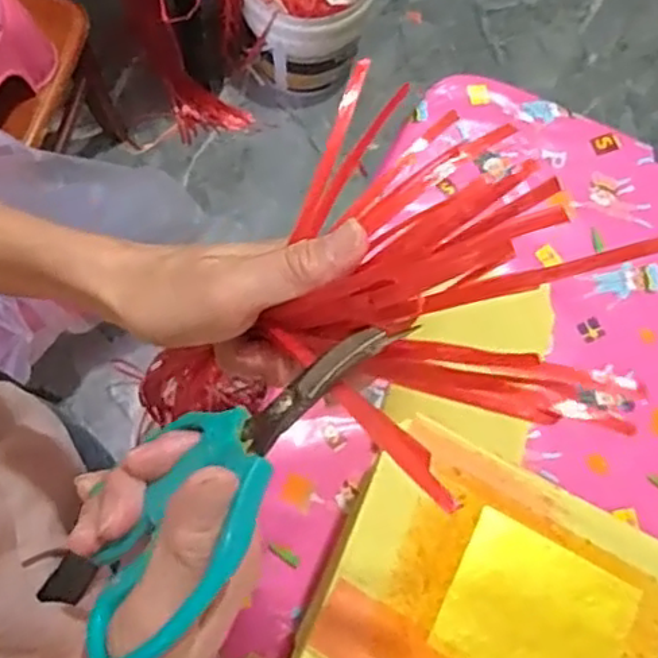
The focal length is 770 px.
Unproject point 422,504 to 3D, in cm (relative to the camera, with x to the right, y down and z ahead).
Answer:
(5.7, 10.8, 50.6)

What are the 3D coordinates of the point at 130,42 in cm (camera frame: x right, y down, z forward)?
(-40.4, -58.1, 148.8)

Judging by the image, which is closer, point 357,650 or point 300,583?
point 357,650

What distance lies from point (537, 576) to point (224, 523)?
307 millimetres

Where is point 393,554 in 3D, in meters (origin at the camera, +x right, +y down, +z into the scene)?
(0.037, 0.136, 0.498)

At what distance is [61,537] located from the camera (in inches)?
18.41

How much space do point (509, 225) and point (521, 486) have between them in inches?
11.51

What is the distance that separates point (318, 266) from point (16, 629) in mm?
177

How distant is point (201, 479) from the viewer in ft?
0.803

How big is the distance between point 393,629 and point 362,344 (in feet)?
0.888

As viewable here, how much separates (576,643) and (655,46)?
143.6 centimetres

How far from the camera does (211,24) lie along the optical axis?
136.1cm

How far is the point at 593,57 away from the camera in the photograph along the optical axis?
1.580m

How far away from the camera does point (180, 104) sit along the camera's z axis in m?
1.470

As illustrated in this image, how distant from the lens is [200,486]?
0.244 m

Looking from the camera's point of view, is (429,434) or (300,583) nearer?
(429,434)

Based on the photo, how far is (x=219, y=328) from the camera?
294 mm

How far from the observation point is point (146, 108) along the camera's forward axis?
1480mm

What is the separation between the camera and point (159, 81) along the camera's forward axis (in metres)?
1.482

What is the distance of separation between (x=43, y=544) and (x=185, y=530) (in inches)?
9.56
